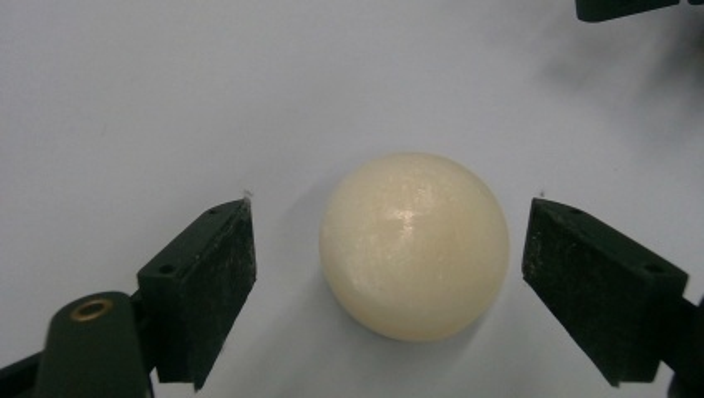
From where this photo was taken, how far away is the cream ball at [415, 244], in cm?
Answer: 11.6 centimeters.
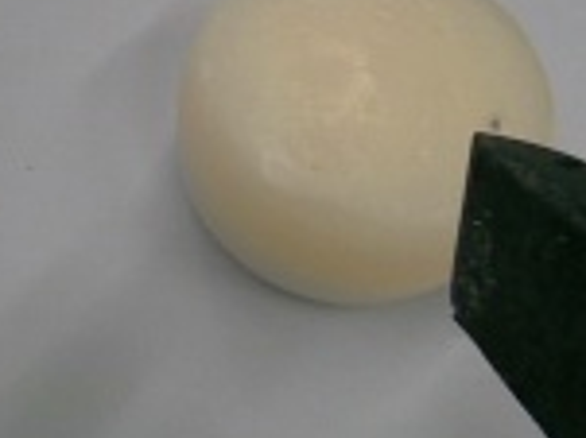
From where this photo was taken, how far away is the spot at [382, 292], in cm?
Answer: 15.6 centimeters.
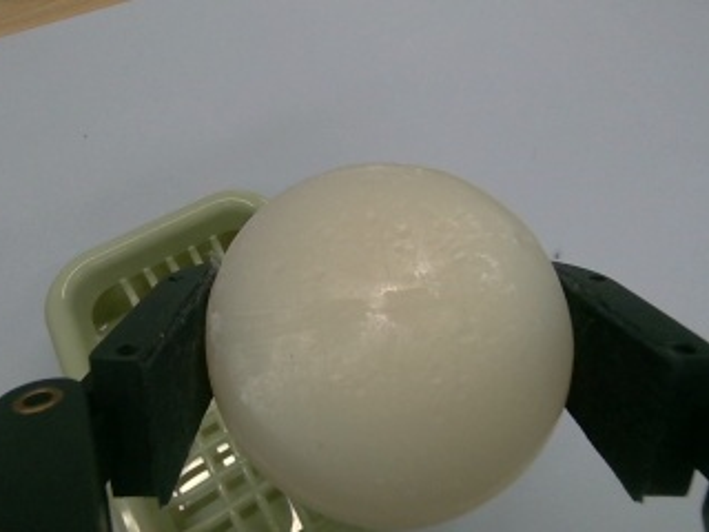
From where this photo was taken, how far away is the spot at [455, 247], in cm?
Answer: 7.9 centimeters.
